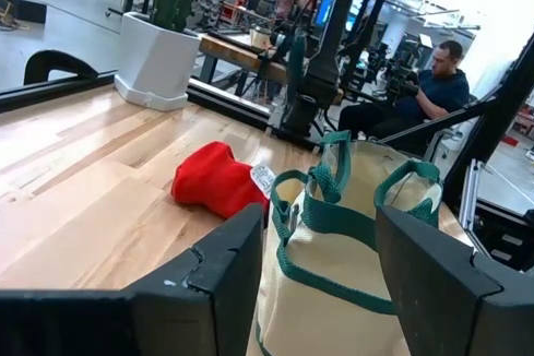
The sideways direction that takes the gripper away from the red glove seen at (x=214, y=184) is right.
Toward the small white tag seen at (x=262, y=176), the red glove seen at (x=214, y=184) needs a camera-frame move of 5 cm to the right, 1 cm up and 1 cm back.
